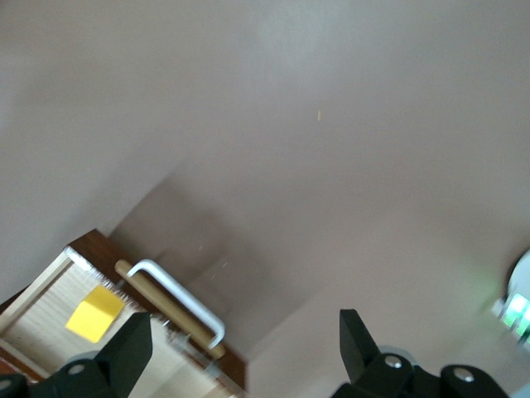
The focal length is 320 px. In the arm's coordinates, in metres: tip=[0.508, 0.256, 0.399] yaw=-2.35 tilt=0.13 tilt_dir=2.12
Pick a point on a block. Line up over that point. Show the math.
Block: at (94, 313)
Going straight down, the gripper lands at: (265, 178)
Gap right in the image ≈ -0.236 m
Gap up in the image ≈ -0.159 m
Image right, in the arm's axes = (cos(yaw), sin(yaw)) = (cos(-2.35), sin(-2.35)) = (-0.703, -0.711)
Image up, in the arm's axes = (-sin(yaw), cos(yaw)) = (0.711, -0.703)
Move = gap right * image right + gap up * image up = -0.236 * (-0.703, -0.711) + (-0.159) * (0.711, -0.703) = (0.053, 0.280) m
Target = tip + move = (0.508, 0.256) + (0.053, 0.280) = (0.561, 0.536) m
Distance to move = sqrt(0.053^2 + 0.280^2) = 0.285 m
Lined up already (within 0.02 m)? 0.285 >= 0.02, so no
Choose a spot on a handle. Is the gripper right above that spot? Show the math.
Handle: at (184, 295)
Going straight down, the gripper lands at: (265, 178)
Gap right in the image ≈ -0.117 m
Gap up in the image ≈ -0.148 m
Image right, in the arm's axes = (cos(yaw), sin(yaw)) = (cos(-2.35), sin(-2.35)) = (-0.703, -0.711)
Image up, in the arm's axes = (-sin(yaw), cos(yaw)) = (0.711, -0.703)
Move = gap right * image right + gap up * image up = -0.117 * (-0.703, -0.711) + (-0.148) * (0.711, -0.703) = (-0.023, 0.187) m
Target = tip + move = (0.508, 0.256) + (-0.023, 0.187) = (0.485, 0.443) m
Distance to move = sqrt((-0.023)^2 + 0.187^2) = 0.188 m
Lined up (within 0.02 m)? 0.188 >= 0.02, so no
